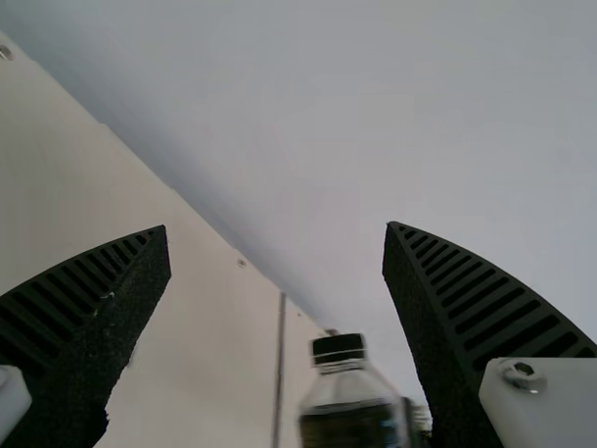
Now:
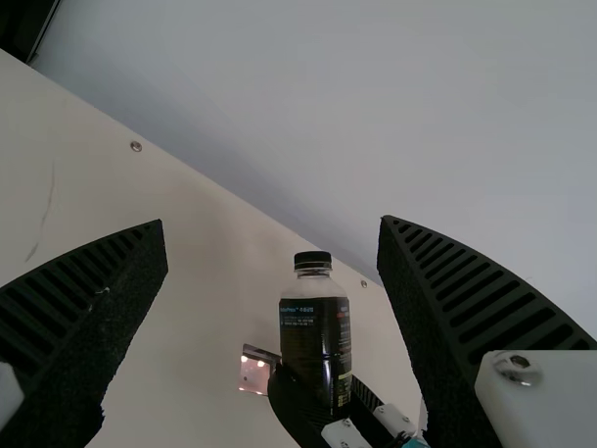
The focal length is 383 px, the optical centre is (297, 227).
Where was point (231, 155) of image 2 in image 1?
[127, 94]
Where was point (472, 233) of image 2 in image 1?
[351, 232]
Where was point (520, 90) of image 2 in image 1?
[419, 111]
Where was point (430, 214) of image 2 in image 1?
[318, 206]
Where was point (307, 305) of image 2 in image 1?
moved
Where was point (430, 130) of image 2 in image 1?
[336, 126]
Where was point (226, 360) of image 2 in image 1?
hidden
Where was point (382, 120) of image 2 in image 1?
[294, 102]
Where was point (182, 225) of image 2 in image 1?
[50, 156]
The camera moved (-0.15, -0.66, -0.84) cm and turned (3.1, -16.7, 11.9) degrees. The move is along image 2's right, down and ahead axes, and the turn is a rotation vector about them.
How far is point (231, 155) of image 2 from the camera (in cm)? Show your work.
In image 1: (127, 94)
Lens distortion: small
Corrected for the turn = (127, 94) rotated by (-3.1, 16.7, -11.9) degrees = (230, 150)
Disparity in y = 150 - 155 = -5 px, too small to triangulate
Estimated depth: about 53.0 cm
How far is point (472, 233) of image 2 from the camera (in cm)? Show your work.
In image 1: (351, 232)
Lens distortion: small
Corrected for the turn = (351, 232) rotated by (-3.1, 16.7, -11.9) degrees = (475, 230)
Disparity in x = 475 - 472 = 3 px, too small to triangulate
Estimated depth: about 65.4 cm
